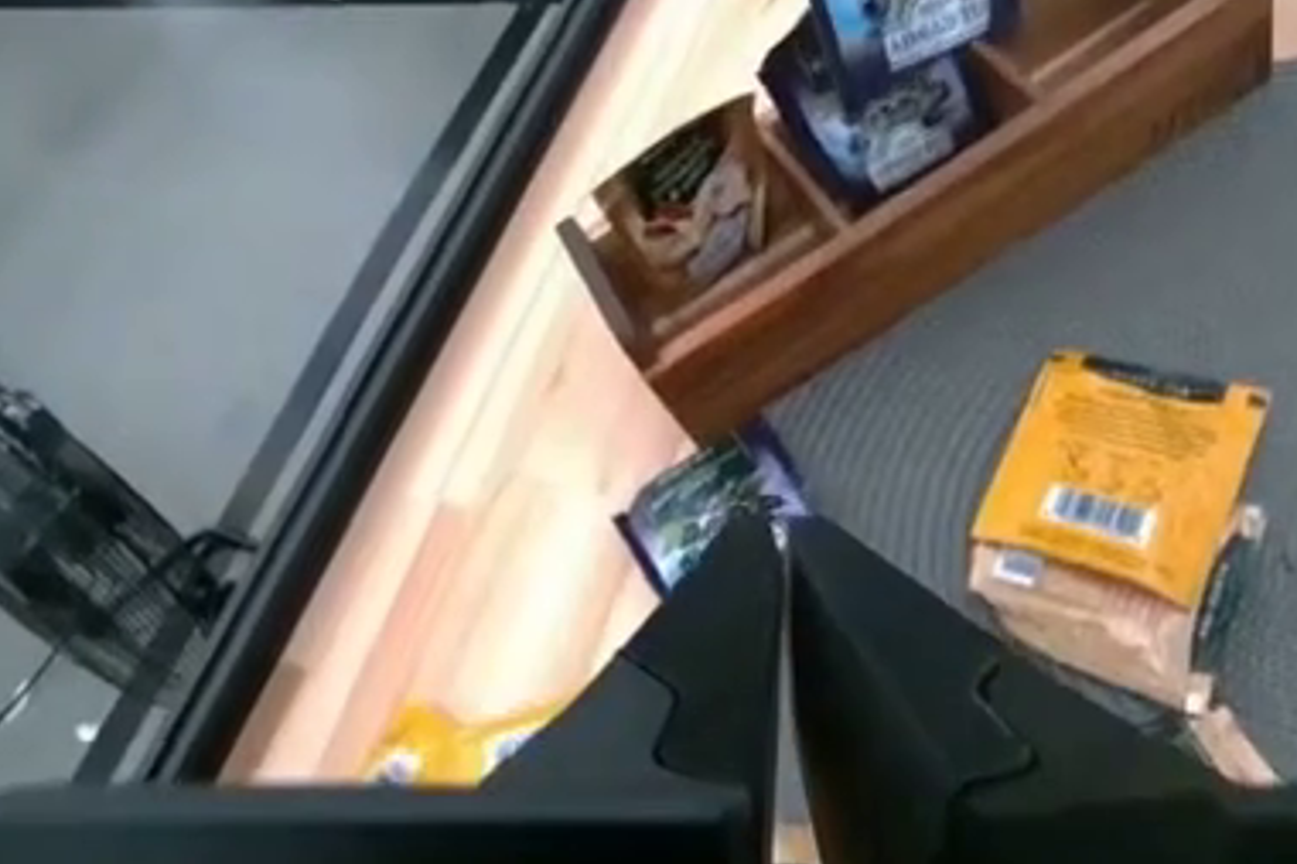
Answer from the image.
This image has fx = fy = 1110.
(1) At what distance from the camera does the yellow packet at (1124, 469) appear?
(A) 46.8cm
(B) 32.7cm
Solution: (B) 32.7cm
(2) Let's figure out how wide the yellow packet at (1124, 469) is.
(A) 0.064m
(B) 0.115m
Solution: (A) 0.064m
